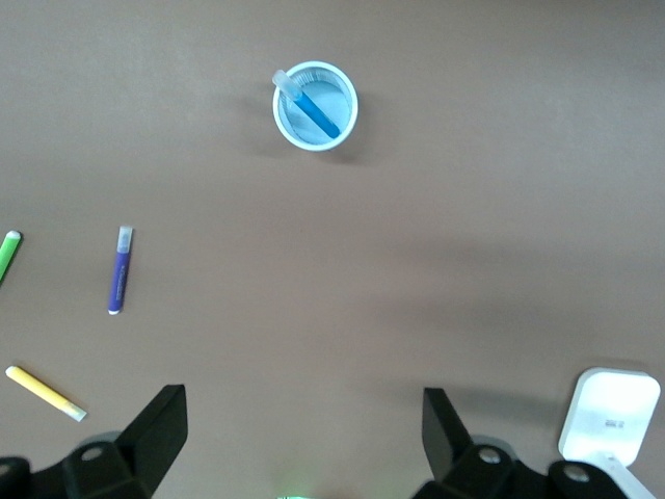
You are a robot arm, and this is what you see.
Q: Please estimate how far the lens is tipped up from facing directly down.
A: Roughly 14°.
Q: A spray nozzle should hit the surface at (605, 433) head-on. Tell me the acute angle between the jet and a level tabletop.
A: Roughly 89°.
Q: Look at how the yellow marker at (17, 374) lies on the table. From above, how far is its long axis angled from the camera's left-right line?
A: Roughly 40°.
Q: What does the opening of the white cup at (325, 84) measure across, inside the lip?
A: Roughly 8.2 cm.
